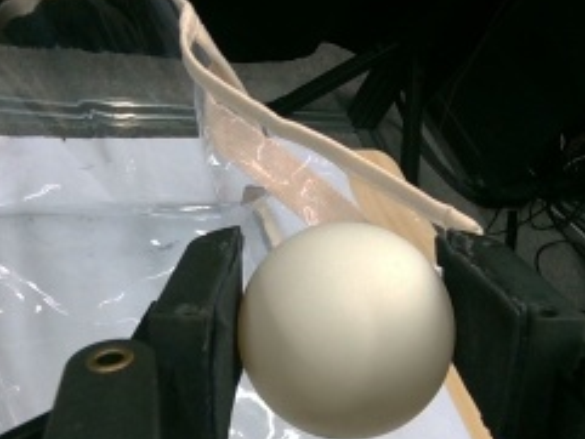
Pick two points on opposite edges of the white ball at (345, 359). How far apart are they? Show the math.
Physical span: about 3.7 cm
Edges: (345, 224), (345, 437)
Span in pixels = 437 - 224 = 213 px
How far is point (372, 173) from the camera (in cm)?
23.0
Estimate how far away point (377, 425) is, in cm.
8.7
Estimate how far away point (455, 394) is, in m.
0.42
